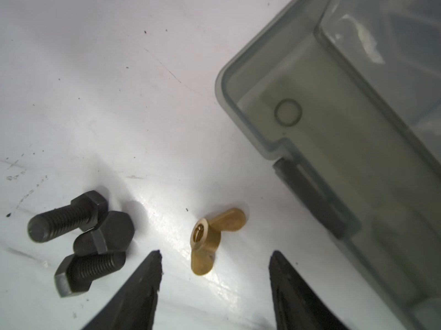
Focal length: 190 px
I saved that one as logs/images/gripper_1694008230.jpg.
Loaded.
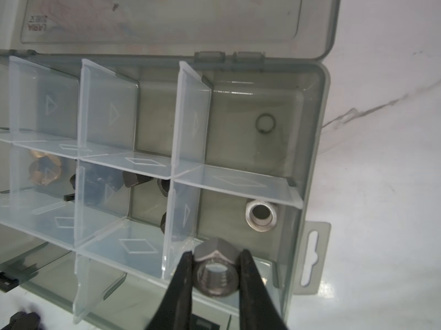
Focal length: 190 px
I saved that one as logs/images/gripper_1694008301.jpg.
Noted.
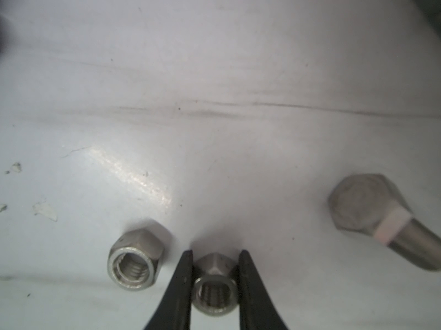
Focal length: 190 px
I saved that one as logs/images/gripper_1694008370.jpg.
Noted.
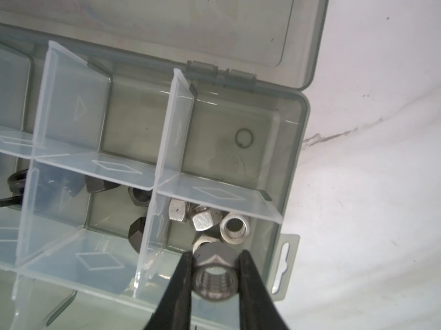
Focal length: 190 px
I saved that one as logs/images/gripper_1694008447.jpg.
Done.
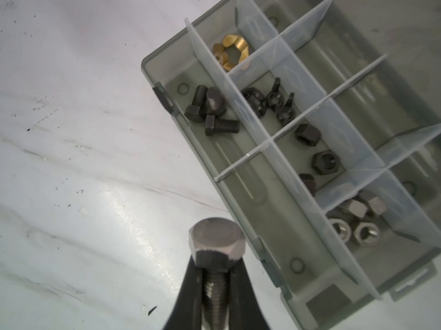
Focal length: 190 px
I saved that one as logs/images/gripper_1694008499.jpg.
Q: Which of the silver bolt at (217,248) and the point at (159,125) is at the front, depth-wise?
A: the silver bolt at (217,248)
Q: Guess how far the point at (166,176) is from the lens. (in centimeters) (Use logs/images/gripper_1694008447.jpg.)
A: 11 cm
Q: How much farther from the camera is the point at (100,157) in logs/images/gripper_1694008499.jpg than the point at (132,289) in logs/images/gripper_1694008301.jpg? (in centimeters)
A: 6 cm
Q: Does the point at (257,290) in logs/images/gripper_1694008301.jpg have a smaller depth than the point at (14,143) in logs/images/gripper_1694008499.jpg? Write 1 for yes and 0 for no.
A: 1
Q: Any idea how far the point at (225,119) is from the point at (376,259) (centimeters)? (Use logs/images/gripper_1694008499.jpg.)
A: 20 cm
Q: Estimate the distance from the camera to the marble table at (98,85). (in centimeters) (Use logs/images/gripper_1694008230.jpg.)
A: 13 cm
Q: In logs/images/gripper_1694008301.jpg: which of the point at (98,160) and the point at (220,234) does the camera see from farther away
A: the point at (220,234)
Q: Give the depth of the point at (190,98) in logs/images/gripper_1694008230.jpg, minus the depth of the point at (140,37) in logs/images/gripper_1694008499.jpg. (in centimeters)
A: -14 cm
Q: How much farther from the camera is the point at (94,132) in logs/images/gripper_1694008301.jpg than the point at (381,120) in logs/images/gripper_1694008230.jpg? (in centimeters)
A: 3 cm
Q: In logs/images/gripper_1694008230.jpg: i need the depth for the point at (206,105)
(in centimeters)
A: 12 cm
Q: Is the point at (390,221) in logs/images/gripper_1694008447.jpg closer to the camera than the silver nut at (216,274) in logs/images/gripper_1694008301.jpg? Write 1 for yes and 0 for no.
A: 0
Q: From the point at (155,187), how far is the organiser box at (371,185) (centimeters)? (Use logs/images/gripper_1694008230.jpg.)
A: 13 cm
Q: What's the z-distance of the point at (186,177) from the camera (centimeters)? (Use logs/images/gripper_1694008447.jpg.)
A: 15 cm
